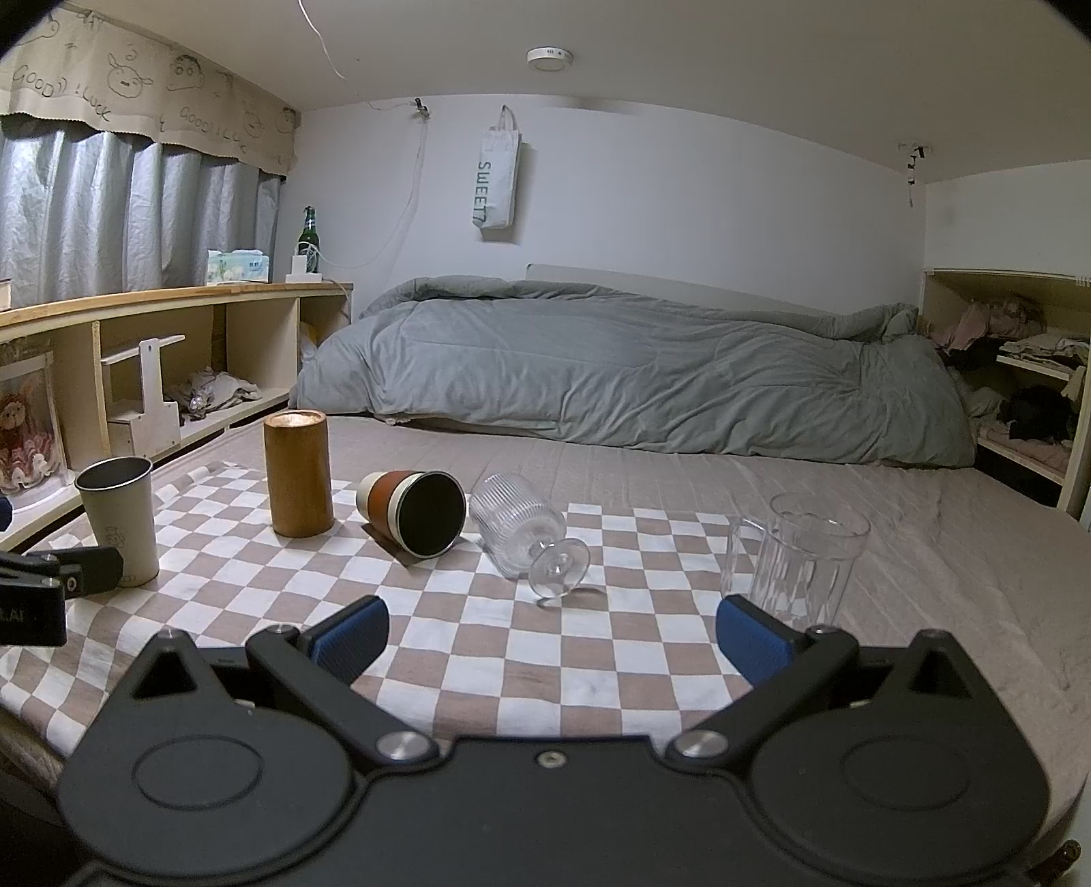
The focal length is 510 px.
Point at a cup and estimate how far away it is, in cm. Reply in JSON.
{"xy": [418, 510], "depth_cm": 47.2}
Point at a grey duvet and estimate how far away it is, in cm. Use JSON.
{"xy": [562, 361], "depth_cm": 117.9}
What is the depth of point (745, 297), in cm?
142.0
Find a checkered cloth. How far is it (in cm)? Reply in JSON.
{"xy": [479, 657], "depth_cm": 34.4}
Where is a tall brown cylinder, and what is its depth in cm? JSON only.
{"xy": [297, 435], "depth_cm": 44.7}
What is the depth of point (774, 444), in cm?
114.7
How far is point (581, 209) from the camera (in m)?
1.37
